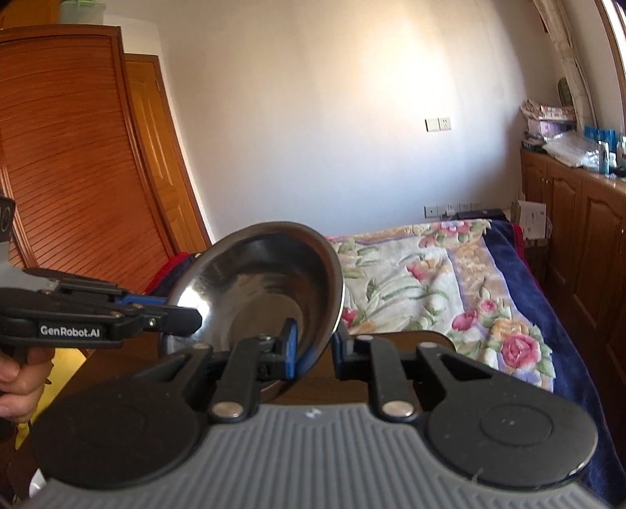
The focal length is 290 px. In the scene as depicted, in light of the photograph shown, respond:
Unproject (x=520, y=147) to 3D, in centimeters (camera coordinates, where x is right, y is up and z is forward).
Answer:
(137.9, 74.1, 148.6)

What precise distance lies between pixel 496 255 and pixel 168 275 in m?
1.387

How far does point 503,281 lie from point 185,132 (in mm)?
2349

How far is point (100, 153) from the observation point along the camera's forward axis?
3.019 feet

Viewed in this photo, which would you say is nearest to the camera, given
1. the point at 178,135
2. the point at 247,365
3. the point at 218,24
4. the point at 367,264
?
the point at 247,365

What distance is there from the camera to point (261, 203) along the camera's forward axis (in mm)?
2165

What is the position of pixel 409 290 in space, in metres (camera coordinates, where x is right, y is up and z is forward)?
(0.299, -0.105, 0.887)

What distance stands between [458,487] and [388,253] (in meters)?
1.132

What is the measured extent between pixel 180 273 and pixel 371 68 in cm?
165.1

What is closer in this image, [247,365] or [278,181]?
[247,365]

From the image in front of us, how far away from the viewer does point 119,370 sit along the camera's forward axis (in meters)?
0.398

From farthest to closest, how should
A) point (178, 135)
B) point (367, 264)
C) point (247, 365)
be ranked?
1. point (178, 135)
2. point (367, 264)
3. point (247, 365)

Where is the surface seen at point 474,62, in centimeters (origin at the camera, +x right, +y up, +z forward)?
(102.0, 125.1, 133.7)

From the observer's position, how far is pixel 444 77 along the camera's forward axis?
1.453m

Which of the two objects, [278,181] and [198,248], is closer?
[278,181]

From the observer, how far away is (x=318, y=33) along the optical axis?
1.505 metres

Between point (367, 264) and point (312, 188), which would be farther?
point (312, 188)

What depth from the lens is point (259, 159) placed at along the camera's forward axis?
2009 mm

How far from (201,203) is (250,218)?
1.575 ft

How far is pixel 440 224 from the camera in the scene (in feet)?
3.887

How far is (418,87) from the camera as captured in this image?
60.30 inches

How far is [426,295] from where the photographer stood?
0.840 m

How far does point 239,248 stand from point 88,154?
1.177 m
